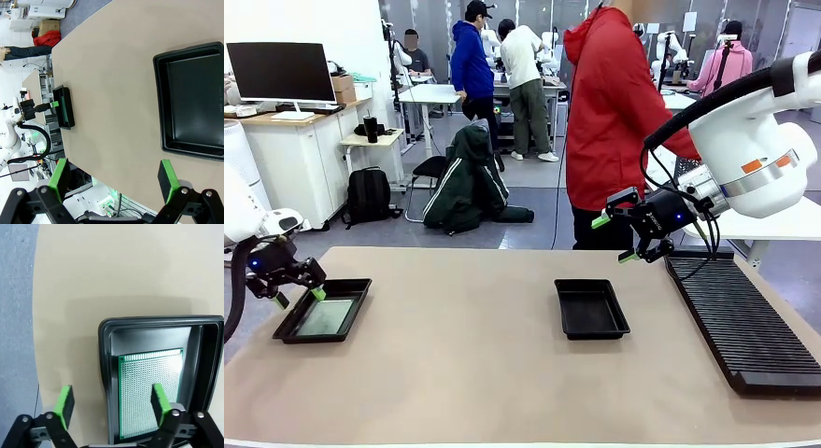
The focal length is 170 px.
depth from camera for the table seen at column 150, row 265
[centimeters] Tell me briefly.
15.6 cm from the camera.
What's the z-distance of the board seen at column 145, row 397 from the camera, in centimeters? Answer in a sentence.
It's roughly 18.7 cm from the lens.
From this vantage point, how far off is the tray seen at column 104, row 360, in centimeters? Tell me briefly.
Around 13.2 cm.
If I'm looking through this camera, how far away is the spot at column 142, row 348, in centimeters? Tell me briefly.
17.2 cm from the camera.
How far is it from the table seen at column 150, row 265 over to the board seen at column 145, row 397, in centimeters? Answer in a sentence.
That's roughly 14.5 cm.
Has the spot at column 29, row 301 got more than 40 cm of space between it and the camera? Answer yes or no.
Yes.
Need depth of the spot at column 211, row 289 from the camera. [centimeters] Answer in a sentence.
I'd say 18.2 cm.
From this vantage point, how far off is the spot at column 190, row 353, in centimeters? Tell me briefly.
About 18.9 cm.
